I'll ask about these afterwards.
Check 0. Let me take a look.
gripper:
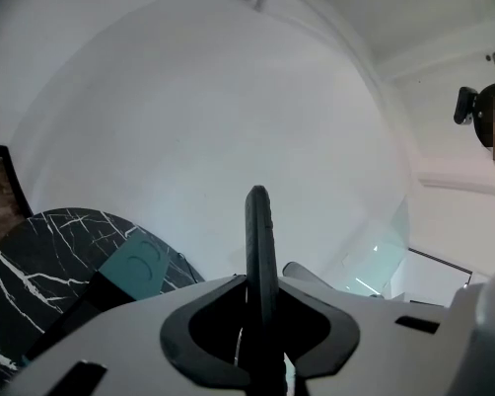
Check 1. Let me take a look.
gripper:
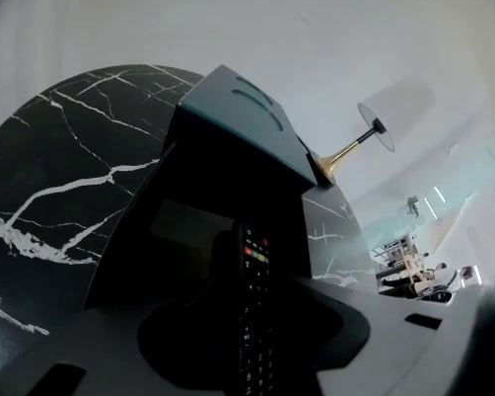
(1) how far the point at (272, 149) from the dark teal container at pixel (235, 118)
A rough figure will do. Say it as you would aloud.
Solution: Forty-two millimetres
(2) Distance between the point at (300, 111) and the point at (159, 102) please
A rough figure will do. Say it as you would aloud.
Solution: Four hundred fifty-nine millimetres
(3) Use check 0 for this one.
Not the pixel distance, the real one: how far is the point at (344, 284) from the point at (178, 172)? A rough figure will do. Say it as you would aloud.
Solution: One thousand four hundred thirty-four millimetres
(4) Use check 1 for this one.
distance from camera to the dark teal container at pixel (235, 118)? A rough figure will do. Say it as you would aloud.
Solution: One hundred twenty millimetres
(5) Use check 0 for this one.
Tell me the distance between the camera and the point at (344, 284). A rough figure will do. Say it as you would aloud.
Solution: Nine hundred eighty-two millimetres
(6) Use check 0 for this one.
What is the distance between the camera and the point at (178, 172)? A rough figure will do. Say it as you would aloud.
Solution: Six hundred thirty-four millimetres
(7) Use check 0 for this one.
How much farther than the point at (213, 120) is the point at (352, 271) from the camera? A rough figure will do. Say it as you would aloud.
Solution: Three hundred forty millimetres
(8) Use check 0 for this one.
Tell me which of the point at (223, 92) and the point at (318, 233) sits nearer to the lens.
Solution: The point at (223, 92)
